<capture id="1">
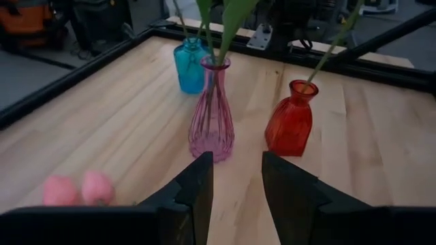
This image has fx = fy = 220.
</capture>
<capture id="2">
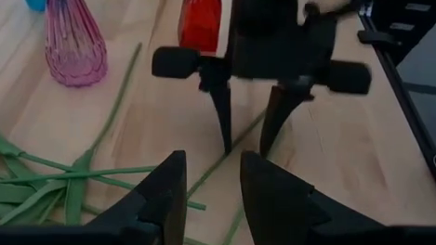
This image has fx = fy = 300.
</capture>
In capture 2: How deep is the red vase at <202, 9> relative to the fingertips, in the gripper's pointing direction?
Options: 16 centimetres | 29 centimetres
29 centimetres

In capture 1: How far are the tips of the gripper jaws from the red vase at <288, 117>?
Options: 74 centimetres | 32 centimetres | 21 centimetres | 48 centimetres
21 centimetres

